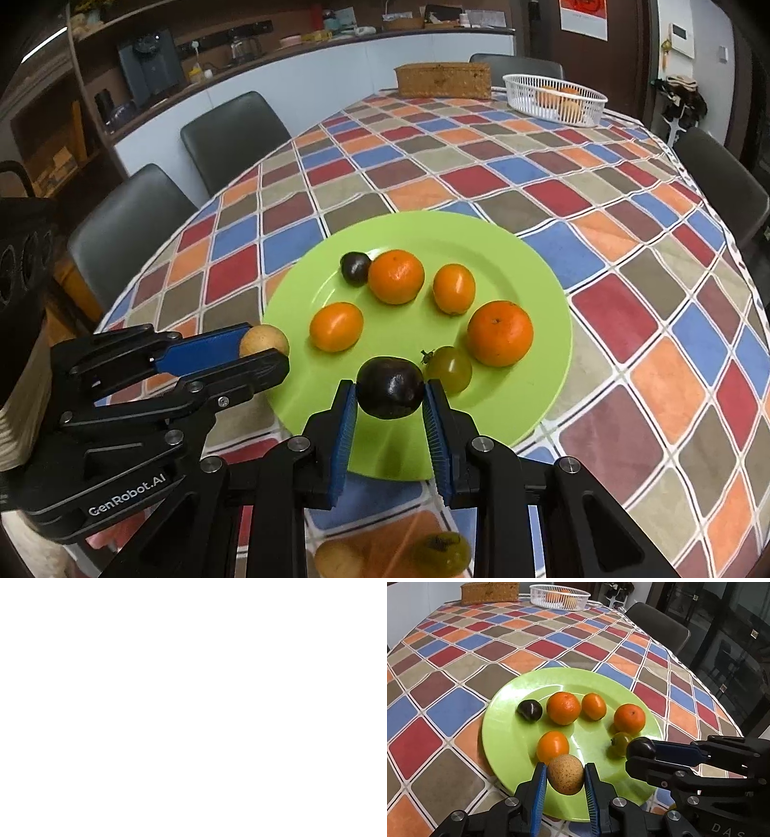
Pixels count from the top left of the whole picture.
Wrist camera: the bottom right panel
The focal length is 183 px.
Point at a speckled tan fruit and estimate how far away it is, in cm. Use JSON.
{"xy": [566, 773], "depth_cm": 11.0}
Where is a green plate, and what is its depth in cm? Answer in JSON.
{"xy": [508, 710], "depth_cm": 20.5}
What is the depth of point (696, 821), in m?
0.06
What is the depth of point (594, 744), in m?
0.21
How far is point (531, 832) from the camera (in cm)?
6.5
